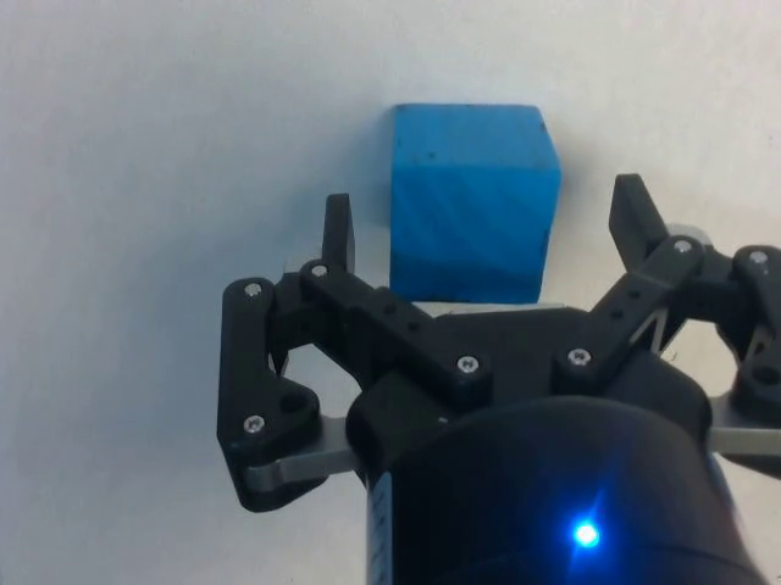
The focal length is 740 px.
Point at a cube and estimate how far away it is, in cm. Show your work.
Location: (475, 201)
Endpoints: (390, 201), (556, 205)
Apparent size = √((556 − 390)² + (205 − 201)²) = 166 px
Real size ≈ 4.9 cm
Depth = focal length × real size / apparent size = 740 × 4.9 / 166 = 21.8 cm
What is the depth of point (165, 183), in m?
0.275
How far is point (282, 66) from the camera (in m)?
0.248
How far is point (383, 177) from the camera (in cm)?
27.0
